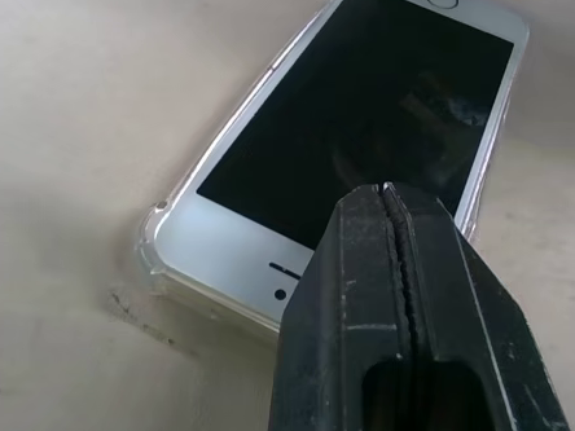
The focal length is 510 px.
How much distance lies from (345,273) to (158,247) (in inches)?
1.88

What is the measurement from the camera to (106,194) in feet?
0.36

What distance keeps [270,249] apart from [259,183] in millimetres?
17

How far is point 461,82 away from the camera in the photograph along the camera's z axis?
0.14 m

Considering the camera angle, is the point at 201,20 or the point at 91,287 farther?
the point at 201,20

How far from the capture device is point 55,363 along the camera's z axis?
91 mm

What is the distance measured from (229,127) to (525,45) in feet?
0.34

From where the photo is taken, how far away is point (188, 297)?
0.328ft

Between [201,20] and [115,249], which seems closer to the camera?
[115,249]

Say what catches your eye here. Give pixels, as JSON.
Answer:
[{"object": "black screen", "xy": [361, 124]}]

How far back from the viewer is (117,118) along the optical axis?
0.404 ft

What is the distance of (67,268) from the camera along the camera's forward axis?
0.332 ft

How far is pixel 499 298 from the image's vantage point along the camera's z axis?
0.208ft

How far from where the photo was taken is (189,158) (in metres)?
0.12

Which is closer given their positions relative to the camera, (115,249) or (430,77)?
(115,249)

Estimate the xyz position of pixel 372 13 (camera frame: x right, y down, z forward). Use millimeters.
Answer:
(26, -62, 151)

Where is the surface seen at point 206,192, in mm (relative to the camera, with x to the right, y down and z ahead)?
(-17, -5, 111)
